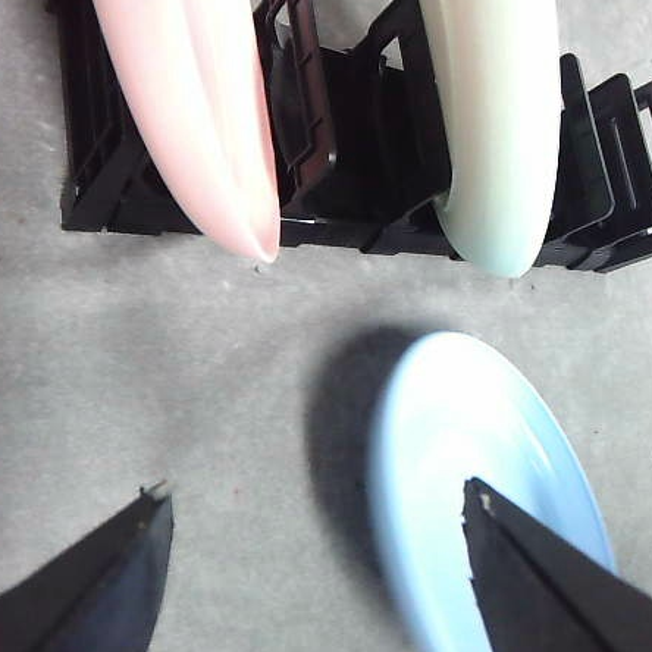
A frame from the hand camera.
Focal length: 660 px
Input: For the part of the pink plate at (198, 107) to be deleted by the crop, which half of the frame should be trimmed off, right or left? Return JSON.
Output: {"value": "left"}
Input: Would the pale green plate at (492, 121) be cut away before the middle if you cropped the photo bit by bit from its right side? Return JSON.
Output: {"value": "yes"}
